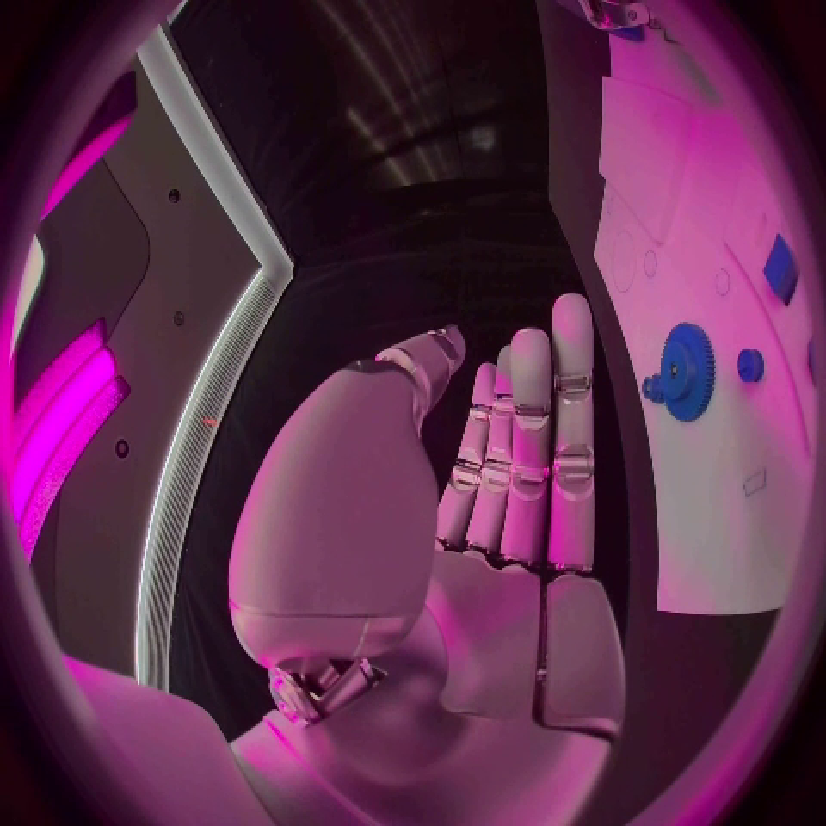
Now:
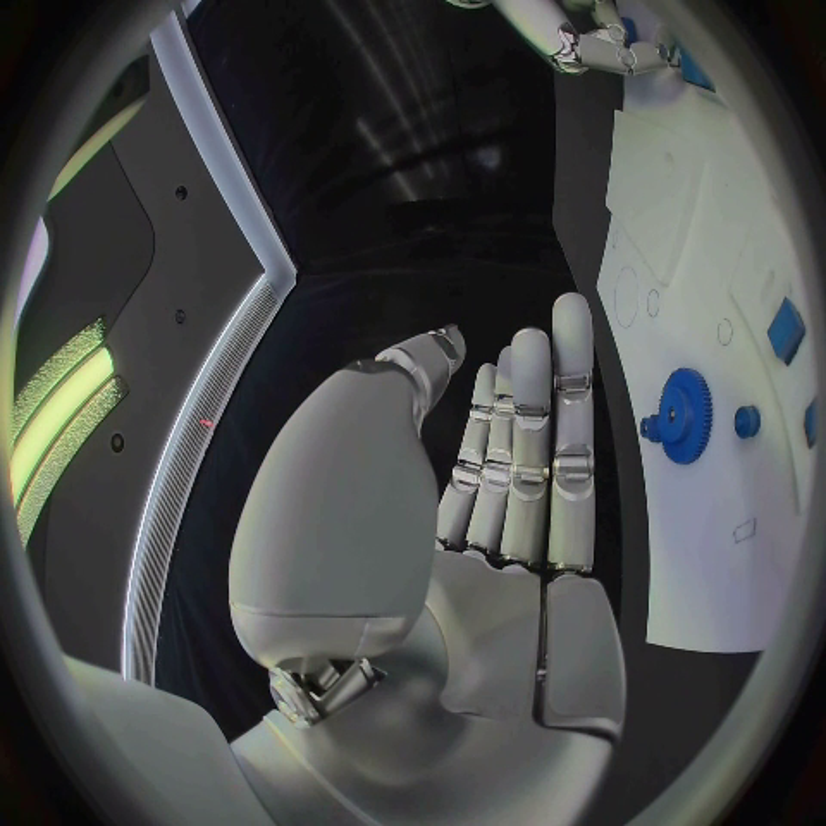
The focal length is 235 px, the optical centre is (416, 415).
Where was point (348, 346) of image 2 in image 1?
[347, 334]
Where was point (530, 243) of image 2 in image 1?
[527, 221]
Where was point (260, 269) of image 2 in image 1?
[257, 265]
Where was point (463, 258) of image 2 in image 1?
[460, 240]
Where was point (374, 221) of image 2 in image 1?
[368, 208]
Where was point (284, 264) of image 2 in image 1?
[281, 258]
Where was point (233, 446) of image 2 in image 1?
[237, 443]
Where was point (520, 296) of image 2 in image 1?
[518, 275]
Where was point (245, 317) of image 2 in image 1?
[243, 314]
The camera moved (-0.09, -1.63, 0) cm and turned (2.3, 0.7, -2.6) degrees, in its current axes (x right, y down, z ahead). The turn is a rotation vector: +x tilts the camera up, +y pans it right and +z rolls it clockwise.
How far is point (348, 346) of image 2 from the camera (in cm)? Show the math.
Match in image 1: (347, 334)
Lens distortion: too large to triangulate
Depth by eye: about 103.5 cm
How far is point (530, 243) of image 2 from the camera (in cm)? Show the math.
Match in image 1: (527, 221)
Lens distortion: too large to triangulate
Depth by eye: about 97.2 cm
